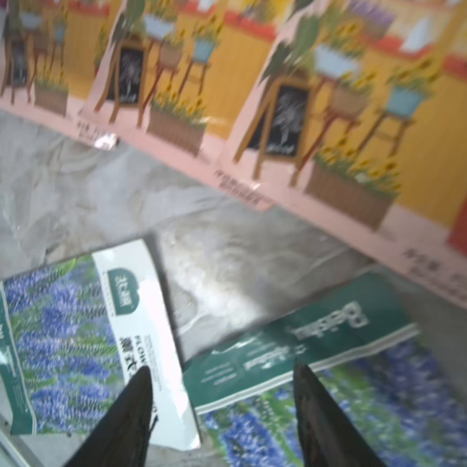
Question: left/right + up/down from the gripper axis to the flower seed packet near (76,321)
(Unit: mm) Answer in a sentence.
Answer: You'd move 100 mm left and 48 mm down.

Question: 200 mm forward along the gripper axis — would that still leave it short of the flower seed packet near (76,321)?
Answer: No

